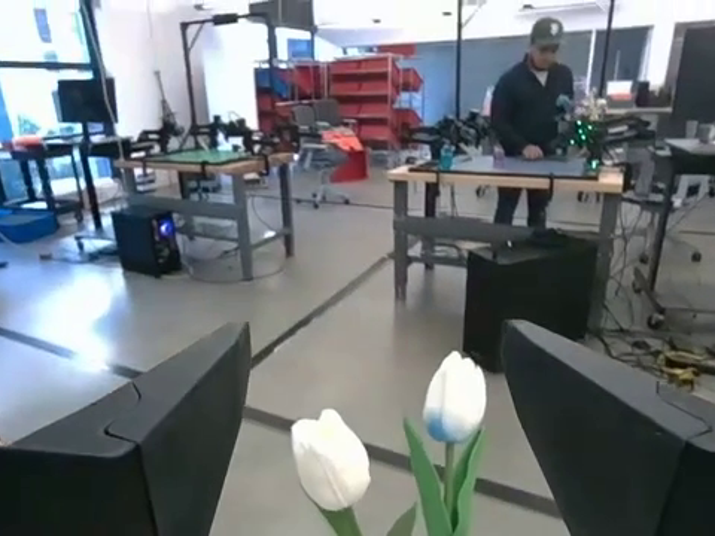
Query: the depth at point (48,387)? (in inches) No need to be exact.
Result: Approximately 92 inches
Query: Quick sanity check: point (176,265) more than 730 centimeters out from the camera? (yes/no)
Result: No
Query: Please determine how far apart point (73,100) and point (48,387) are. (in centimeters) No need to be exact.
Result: Approximately 257 centimeters
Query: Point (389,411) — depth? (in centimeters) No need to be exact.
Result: Approximately 212 centimeters
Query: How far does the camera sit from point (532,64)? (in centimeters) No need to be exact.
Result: Approximately 266 centimeters
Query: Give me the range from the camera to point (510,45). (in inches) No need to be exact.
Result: Approximately 181 inches
